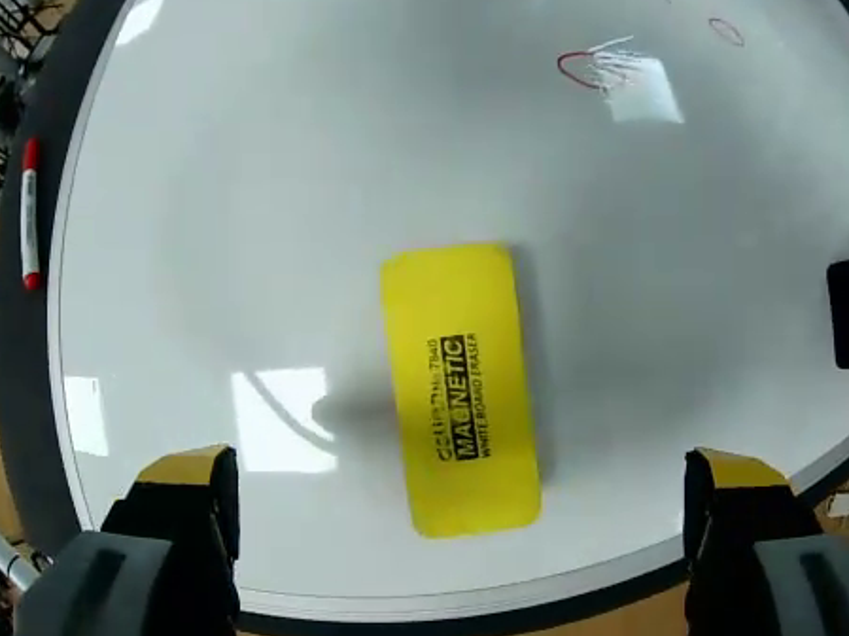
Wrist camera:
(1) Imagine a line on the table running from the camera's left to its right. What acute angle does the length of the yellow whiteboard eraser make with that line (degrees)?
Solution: ~84 degrees.
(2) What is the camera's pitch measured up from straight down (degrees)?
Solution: ~5 degrees.
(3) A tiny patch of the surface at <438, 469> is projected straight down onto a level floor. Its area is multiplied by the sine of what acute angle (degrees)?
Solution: ~88 degrees.
